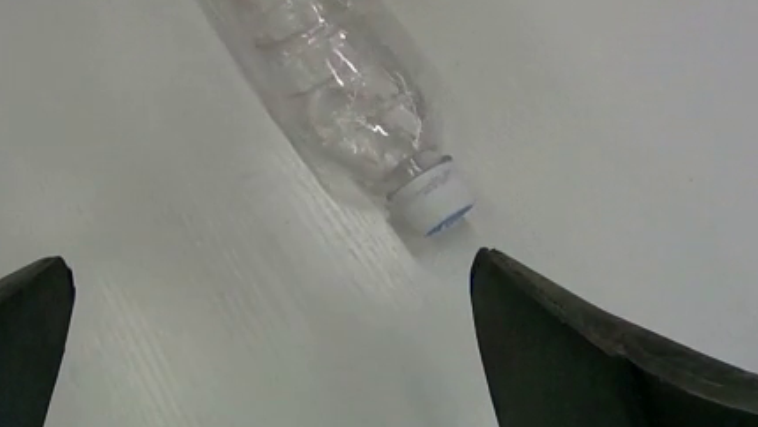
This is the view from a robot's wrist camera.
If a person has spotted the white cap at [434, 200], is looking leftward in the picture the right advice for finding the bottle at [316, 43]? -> yes
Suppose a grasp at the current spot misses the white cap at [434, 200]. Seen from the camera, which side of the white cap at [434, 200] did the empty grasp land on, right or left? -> left
